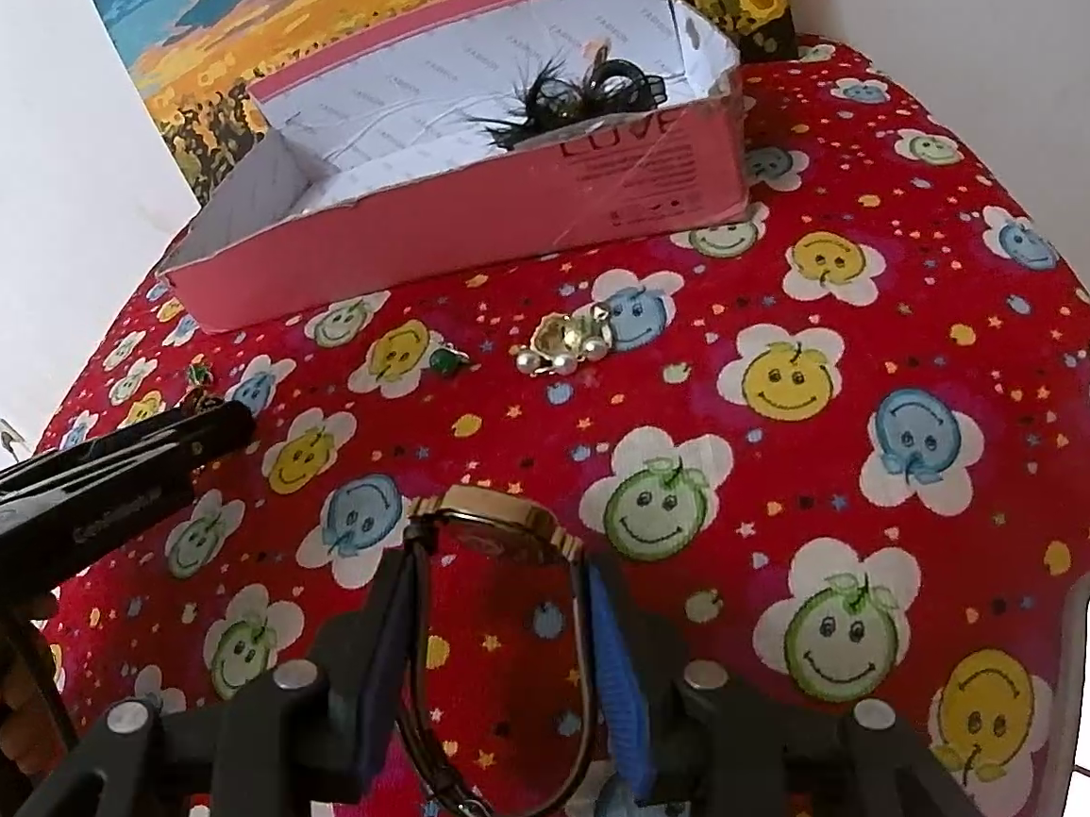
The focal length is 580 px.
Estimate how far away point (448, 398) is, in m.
0.191
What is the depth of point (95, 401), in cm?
30.4
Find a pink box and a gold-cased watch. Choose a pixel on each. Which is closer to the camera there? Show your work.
Pink box: at (408, 83), depth ~ 31.6 cm
Gold-cased watch: at (496, 525), depth ~ 11.3 cm
Compare the depths: 11.3 < 31.6
Answer: gold-cased watch
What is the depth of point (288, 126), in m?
0.341
